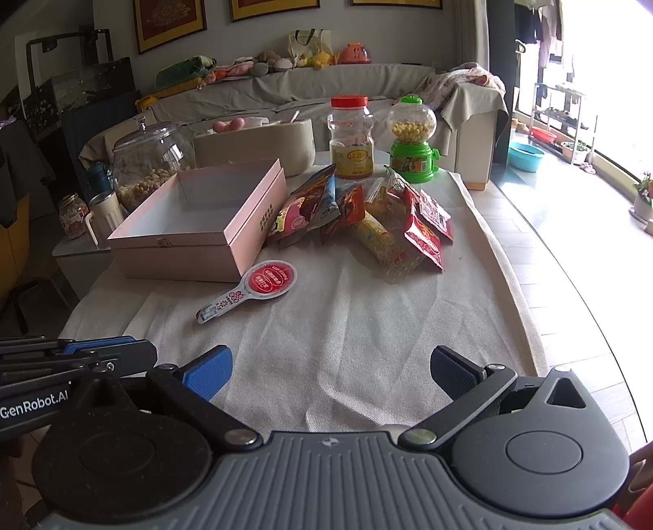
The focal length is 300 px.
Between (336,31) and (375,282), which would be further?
(336,31)

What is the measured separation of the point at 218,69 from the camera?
5.863 ft

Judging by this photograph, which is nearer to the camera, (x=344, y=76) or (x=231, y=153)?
(x=231, y=153)

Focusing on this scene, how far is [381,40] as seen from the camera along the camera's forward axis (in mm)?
1686

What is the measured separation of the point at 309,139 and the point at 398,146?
0.544 ft

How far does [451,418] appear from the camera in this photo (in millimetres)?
65

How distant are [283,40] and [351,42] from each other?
0.494 meters

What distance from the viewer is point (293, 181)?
1.719 feet

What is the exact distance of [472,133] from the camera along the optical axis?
1395mm

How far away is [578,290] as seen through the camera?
96.7 cm

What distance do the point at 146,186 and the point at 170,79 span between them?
1796mm

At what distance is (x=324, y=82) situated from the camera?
1776 millimetres

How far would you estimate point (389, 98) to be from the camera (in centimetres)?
172.0

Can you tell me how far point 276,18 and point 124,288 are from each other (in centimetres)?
229.8

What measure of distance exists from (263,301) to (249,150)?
0.325m

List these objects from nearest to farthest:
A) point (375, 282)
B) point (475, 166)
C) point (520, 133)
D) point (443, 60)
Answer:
point (375, 282) < point (475, 166) < point (443, 60) < point (520, 133)

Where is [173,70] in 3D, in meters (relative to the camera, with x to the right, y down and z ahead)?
(-1.190, -1.567, 1.685)

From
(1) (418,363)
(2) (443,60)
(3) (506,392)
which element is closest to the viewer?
(3) (506,392)

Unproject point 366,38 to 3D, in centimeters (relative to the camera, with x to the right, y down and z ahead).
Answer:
(25.8, -171.3, 168.9)

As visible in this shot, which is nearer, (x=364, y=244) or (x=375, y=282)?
(x=375, y=282)

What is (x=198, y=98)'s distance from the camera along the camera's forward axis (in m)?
1.821

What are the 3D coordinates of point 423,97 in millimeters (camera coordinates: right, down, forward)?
(542, -1045, 1491)

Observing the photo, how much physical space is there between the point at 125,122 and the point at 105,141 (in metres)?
0.349
